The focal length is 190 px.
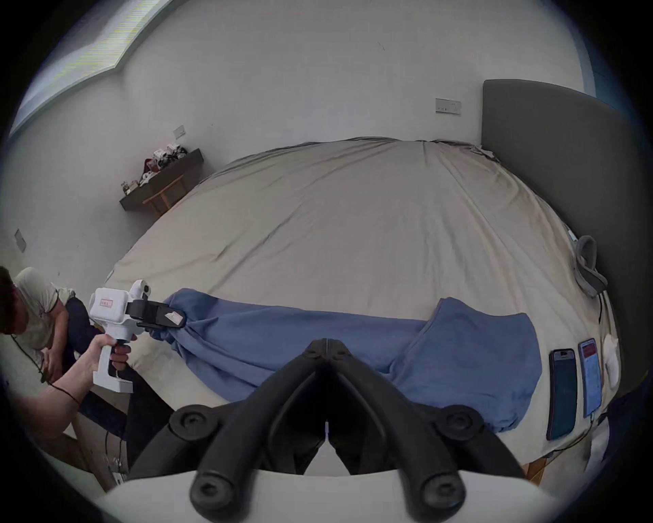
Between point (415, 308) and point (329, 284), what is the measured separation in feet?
0.505

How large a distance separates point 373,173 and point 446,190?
10.45 inches

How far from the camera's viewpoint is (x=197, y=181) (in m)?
1.598

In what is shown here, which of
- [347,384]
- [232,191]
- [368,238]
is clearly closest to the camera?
[347,384]

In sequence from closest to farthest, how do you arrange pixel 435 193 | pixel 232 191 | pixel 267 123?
pixel 435 193 < pixel 232 191 < pixel 267 123

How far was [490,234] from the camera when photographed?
1.157 feet

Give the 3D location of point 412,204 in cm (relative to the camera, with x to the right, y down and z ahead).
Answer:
(23.2, -15.5, 47.7)

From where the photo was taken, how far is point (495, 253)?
0.315 meters

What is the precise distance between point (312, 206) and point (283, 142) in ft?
3.408

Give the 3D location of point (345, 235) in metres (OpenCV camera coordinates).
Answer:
(0.043, -0.060, 0.428)

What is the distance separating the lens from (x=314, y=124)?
3.610 ft

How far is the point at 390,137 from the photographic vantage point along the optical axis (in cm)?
106.8

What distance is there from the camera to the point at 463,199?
1.520 feet

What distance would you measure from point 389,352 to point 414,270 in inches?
6.43

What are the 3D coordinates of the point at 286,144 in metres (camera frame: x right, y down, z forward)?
(-0.291, -0.867, 1.241)

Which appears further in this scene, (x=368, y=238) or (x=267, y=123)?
(x=267, y=123)

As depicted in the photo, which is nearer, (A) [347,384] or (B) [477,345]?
(A) [347,384]

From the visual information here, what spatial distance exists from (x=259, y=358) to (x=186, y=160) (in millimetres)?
1793

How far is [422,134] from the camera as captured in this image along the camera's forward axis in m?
0.993

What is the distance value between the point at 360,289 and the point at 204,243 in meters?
0.486

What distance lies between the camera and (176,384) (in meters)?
0.231

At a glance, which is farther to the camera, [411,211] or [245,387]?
[411,211]

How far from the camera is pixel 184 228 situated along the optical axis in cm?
63.8
